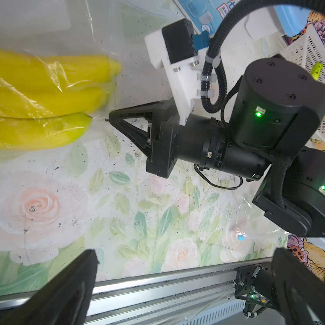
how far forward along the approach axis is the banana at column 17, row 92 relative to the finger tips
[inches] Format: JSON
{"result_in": 5.1}
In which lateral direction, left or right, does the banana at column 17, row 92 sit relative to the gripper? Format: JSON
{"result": "left"}
